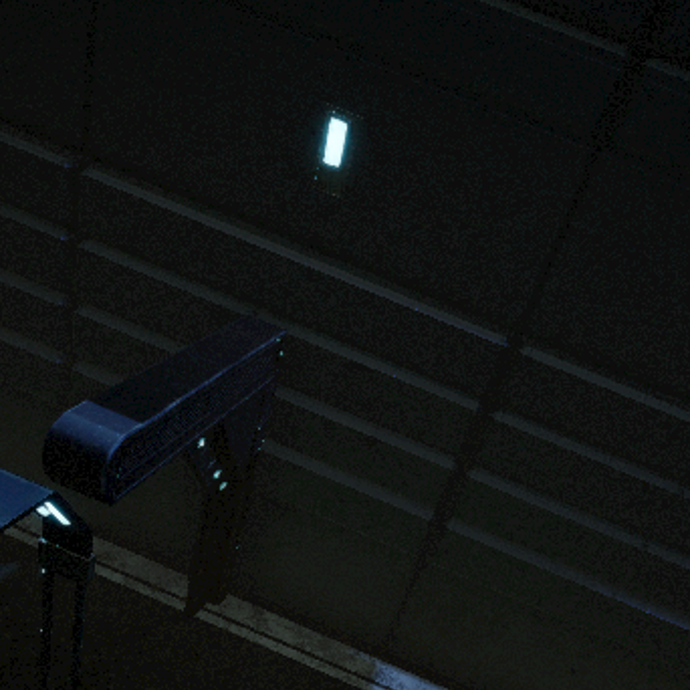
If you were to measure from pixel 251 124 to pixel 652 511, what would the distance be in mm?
6899

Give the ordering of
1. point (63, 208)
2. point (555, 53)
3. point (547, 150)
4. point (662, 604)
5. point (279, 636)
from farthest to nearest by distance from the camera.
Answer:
point (279, 636)
point (63, 208)
point (662, 604)
point (547, 150)
point (555, 53)

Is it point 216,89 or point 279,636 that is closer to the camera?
point 216,89

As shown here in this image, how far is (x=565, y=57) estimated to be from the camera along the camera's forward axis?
6824 mm

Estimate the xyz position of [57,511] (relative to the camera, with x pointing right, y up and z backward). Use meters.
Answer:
(-1.76, -1.06, -4.15)

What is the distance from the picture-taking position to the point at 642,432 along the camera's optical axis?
752cm

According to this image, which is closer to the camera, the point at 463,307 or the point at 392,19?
the point at 392,19

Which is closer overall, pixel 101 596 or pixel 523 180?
pixel 523 180

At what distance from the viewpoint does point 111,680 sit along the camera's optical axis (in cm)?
882

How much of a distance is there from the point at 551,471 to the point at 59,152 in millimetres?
7585

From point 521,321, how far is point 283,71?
3961 mm

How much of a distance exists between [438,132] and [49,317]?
6.11 metres

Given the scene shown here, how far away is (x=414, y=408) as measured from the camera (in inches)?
334

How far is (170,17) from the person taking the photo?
8388mm

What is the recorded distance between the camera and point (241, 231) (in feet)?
28.5

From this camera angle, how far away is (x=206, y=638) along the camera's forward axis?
980 cm

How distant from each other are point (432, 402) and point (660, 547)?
12.0 feet

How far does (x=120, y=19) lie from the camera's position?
28.2ft

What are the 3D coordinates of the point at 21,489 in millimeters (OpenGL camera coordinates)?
(-1829, -856, -3883)

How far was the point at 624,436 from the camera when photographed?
761 cm

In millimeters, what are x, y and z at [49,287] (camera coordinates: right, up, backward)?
(-4141, 709, -10160)

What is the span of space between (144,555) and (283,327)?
16.9ft

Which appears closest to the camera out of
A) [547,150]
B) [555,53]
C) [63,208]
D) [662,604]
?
[555,53]
